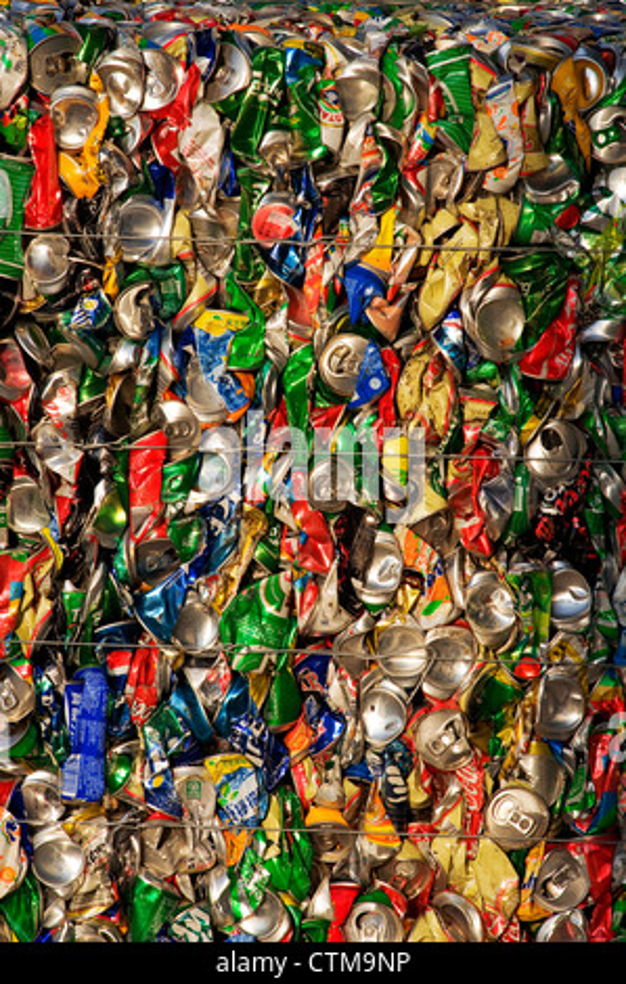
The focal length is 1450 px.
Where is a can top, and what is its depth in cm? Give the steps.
Pixel: (518, 817)
Opposite edges: (505, 848), (528, 788)
Apparent span = √((528 - 505)² + (848 - 788)²) = 64 px
True span ≈ 5.3 cm
Distance = focal length · true span / apparent span = 1450 · 5.3 / 64 = 120.1 cm
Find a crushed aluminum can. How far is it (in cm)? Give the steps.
Pixel: (490, 610)
Opposite edges: (480, 572), (499, 647)
Apparent span = √((499 - 480)² + (647 - 572)²) = 77 px
True span ≈ 6.3 cm
Distance = focal length · true span / apparent span = 1450 · 6.3 / 77 = 118.6 cm
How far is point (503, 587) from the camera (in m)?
1.182
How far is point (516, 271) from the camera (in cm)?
117.0
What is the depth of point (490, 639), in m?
1.182
